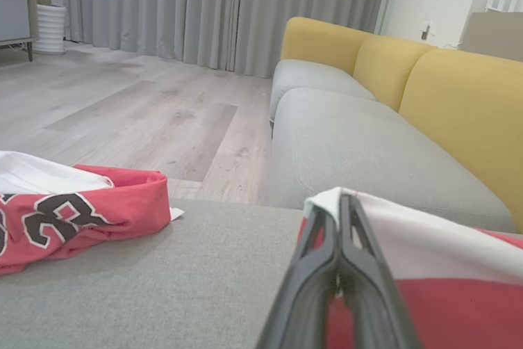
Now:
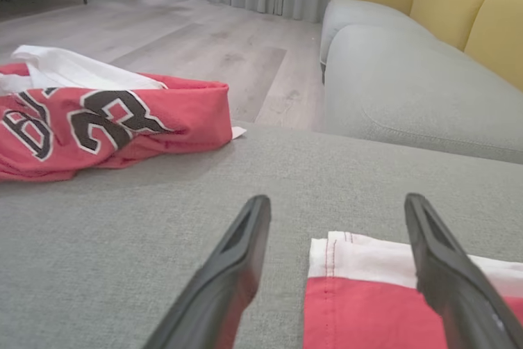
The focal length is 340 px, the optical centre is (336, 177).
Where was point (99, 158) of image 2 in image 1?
[48, 251]
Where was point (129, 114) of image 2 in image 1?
[76, 213]
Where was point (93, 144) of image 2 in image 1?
[43, 240]
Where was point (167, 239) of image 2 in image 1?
[108, 323]
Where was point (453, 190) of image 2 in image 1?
hidden
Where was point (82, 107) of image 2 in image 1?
[35, 210]
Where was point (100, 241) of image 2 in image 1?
[49, 329]
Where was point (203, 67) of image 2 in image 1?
[153, 126]
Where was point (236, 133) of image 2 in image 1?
[174, 215]
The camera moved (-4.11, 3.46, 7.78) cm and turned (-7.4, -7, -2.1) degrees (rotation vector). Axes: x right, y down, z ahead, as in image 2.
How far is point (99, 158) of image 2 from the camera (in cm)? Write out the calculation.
Match in image 1: (48, 251)
Lens distortion: too large to triangulate
Depth ≈ 27.7 cm
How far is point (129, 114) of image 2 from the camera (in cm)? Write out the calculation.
Match in image 1: (76, 213)
Lens distortion: too large to triangulate
Depth ≈ 27.3 cm
